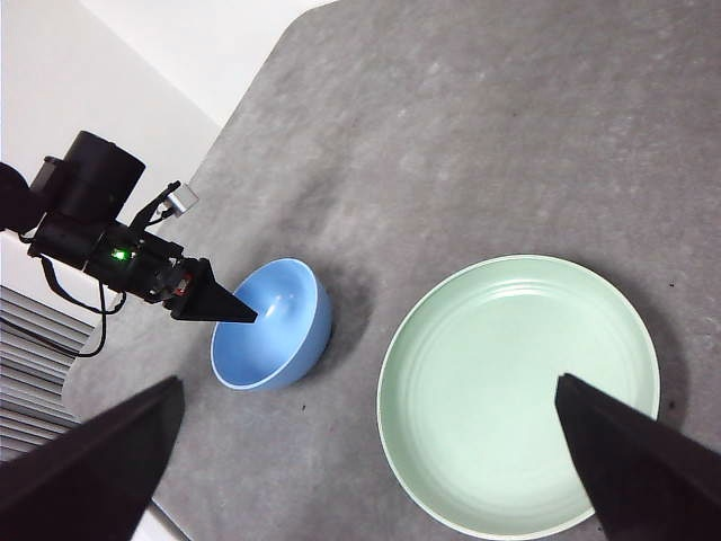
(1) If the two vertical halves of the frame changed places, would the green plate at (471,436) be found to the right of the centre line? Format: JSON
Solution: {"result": "no"}
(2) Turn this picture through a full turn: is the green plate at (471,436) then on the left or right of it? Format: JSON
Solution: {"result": "right"}
